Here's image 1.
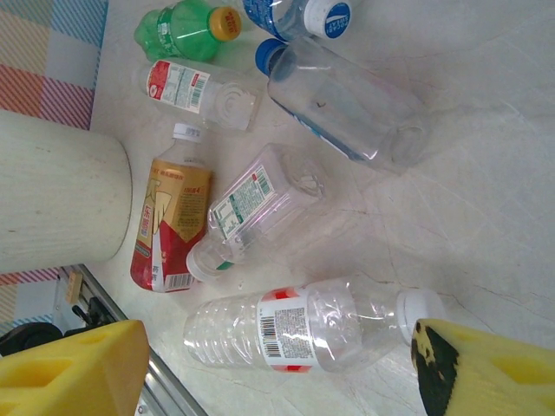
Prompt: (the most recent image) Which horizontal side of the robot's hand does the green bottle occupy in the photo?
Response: Left.

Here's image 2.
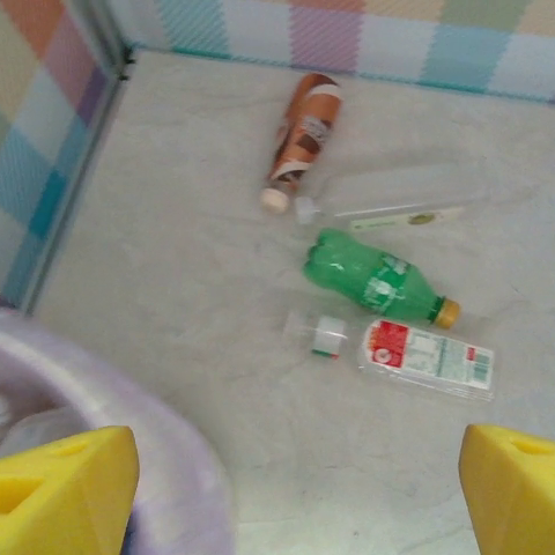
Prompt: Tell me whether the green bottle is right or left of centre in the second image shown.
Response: Right.

